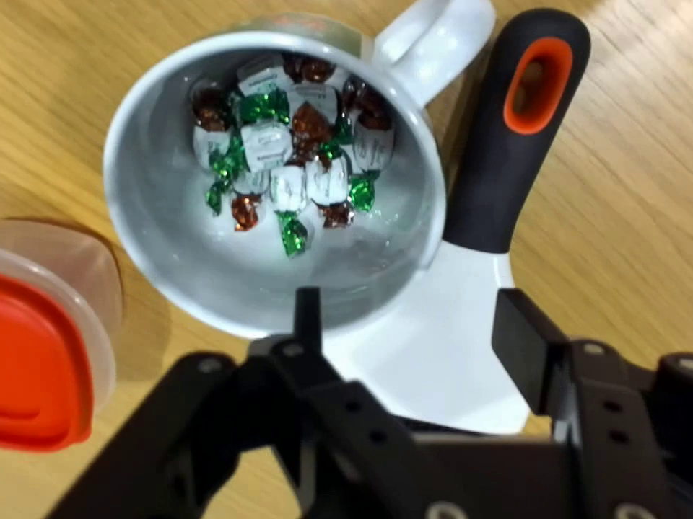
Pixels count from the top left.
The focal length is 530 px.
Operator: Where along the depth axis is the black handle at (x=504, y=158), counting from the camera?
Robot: Approximately 23.0 cm.
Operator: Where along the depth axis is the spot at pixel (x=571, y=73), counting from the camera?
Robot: Approximately 21.6 cm.
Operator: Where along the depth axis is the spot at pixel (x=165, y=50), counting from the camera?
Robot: Approximately 24.2 cm.
